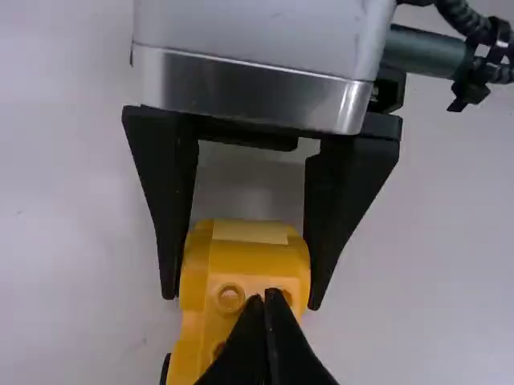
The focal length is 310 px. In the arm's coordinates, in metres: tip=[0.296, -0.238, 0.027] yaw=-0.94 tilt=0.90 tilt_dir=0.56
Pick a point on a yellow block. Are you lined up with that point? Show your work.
Yellow block: at (234, 258)
Where the gripper would land, going straight down: (253, 321)
Offset right in the picture: about -0.010 m
Offset up in the picture: about 0.018 m
Picture right, in the arm's axes = (cos(yaw), sin(yaw)) = (cos(-0.94), sin(-0.94)) = (0.590, -0.808)
Picture up, in the arm's axes = (-sin(yaw), cos(yaw)) = (0.808, 0.590)
Move = offset right * picture right + offset up * picture up = -0.010 * (0.590, -0.808) + 0.018 * (0.808, 0.590) = (0.009, 0.019) m
Goal = tip + move = (0.296, -0.238) + (0.009, 0.019) = (0.305, -0.219) m
Distance to move = sqrt(0.009^2 + 0.019^2) = 0.021 m
Lined up (within 0.02 m)? 0.021 >= 0.02, so no
